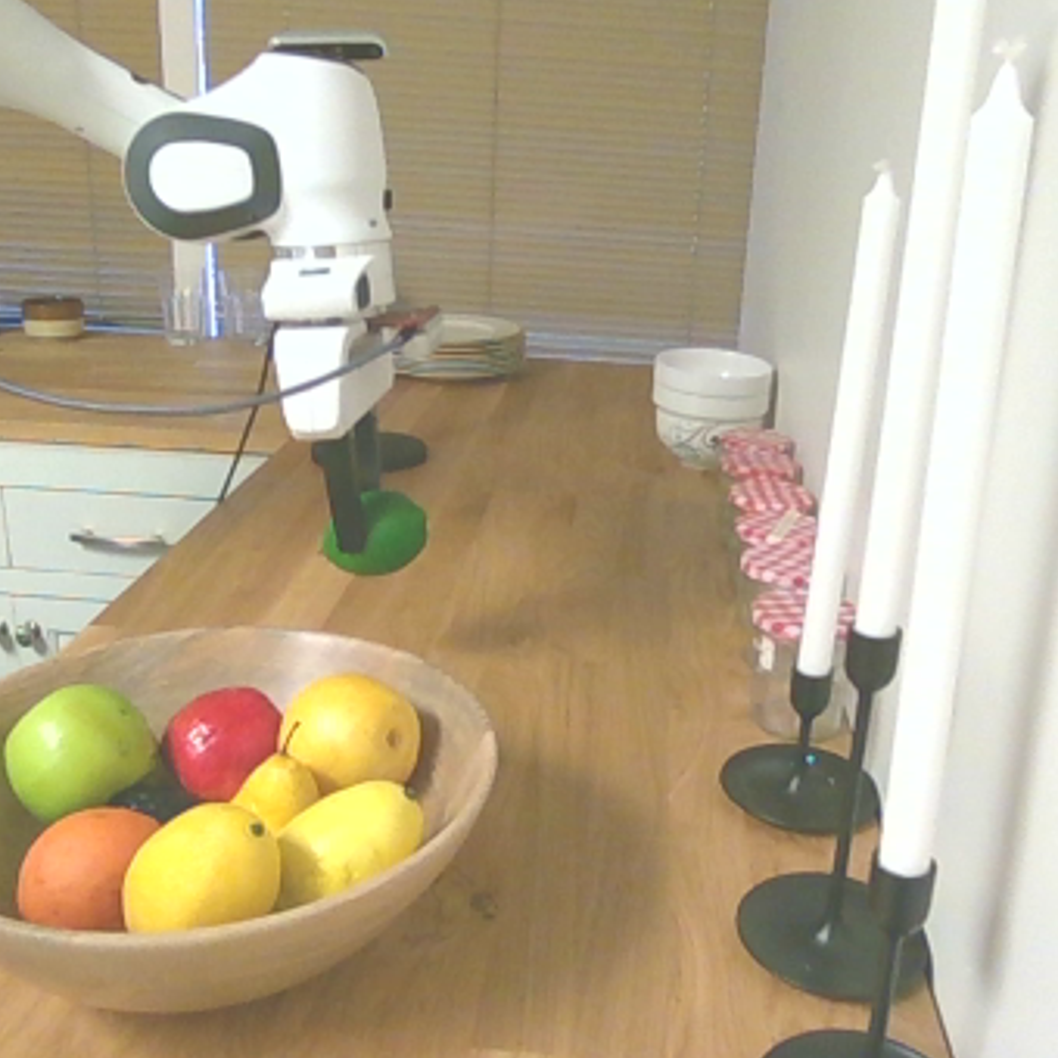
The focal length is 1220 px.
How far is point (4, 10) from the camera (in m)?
0.85
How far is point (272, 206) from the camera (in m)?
0.83
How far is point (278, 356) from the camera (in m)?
0.81
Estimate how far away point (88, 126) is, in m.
0.92
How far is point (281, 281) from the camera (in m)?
0.83
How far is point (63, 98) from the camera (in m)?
0.91
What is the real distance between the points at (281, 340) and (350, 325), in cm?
4.7
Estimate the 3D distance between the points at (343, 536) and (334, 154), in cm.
27.4
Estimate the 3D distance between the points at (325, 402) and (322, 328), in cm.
5.0
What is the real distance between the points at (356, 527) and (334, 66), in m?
0.32
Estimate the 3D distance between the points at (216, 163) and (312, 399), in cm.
17.0
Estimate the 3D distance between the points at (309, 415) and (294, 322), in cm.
6.4
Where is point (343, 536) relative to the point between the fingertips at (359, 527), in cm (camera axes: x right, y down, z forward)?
-0.7, 0.6, -3.1
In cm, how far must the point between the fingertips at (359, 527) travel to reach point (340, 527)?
3.5
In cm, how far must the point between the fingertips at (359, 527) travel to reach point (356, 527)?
3.6
